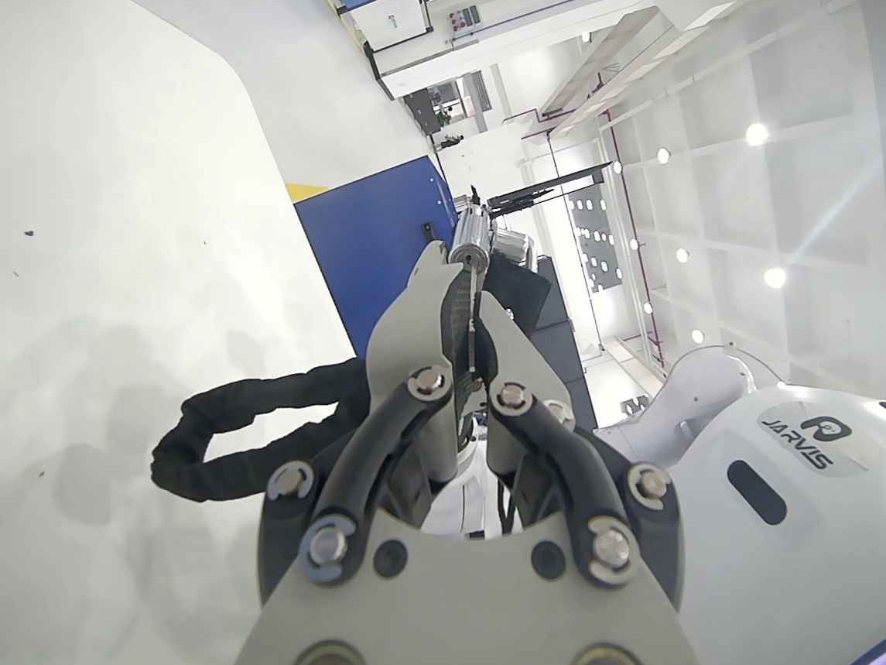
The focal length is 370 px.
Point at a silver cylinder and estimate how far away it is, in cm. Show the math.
Location: (473, 236)
Opposite edges: (454, 233), (490, 242)
Size in the image = sqrt((490 - 454)^2 + (242 - 233)^2) = 37 px
True size ≈ 1.5 cm
Distance from the camera = focal length * true size / size in the image = 370 * 1.5 / 37 = 15.0 cm
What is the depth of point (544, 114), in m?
7.127
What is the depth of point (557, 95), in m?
6.970
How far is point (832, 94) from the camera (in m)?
3.481
